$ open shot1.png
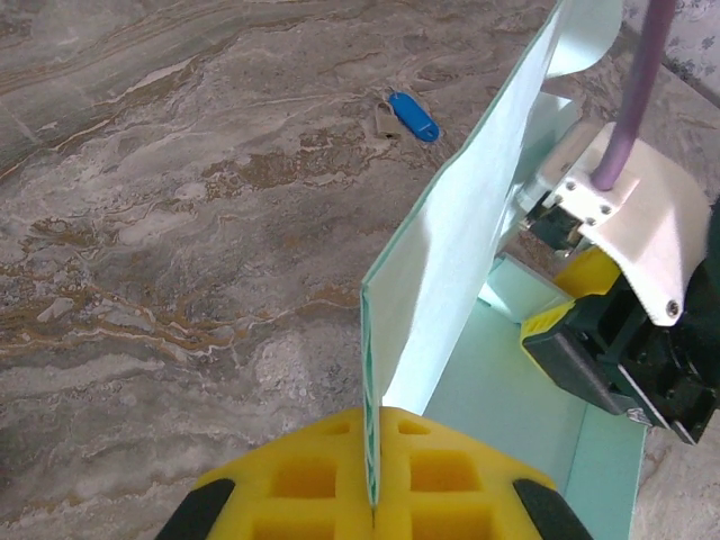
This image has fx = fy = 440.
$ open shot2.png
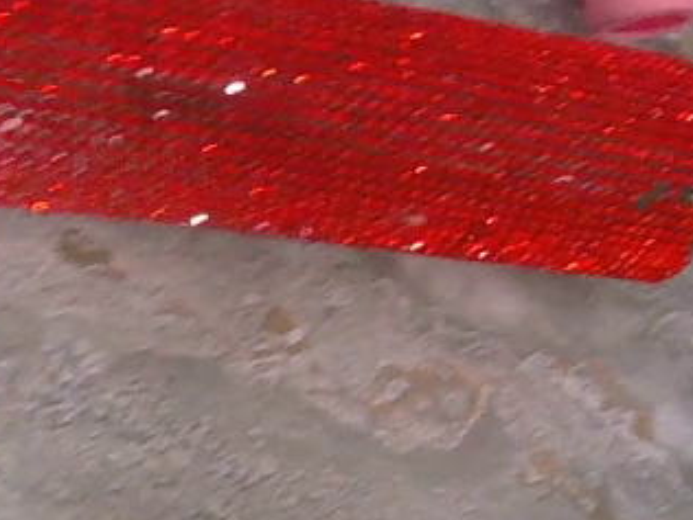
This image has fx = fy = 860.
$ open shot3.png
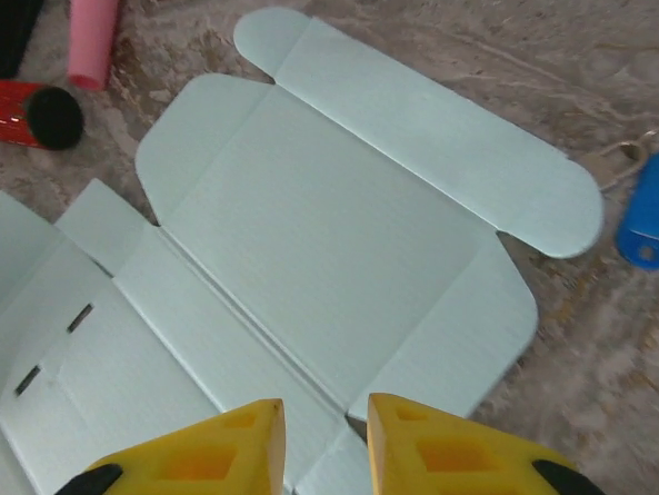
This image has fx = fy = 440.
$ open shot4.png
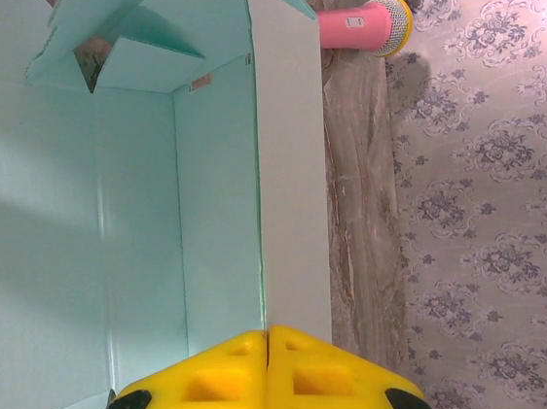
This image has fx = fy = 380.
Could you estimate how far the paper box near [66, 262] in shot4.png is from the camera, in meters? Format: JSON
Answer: {"answer_m": 0.163}
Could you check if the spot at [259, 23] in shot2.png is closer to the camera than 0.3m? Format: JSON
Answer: {"answer": true}
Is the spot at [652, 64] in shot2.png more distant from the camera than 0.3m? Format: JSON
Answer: {"answer": false}
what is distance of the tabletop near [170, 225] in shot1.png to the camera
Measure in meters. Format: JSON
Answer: {"answer_m": 0.248}
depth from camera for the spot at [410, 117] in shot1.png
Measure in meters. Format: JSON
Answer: {"answer_m": 0.333}
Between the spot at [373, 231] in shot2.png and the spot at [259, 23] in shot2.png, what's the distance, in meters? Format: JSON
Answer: {"answer_m": 0.033}
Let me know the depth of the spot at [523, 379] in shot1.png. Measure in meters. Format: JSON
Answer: {"answer_m": 0.266}
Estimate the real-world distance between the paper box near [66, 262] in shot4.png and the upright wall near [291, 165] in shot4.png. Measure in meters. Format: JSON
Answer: {"answer_m": 0.115}
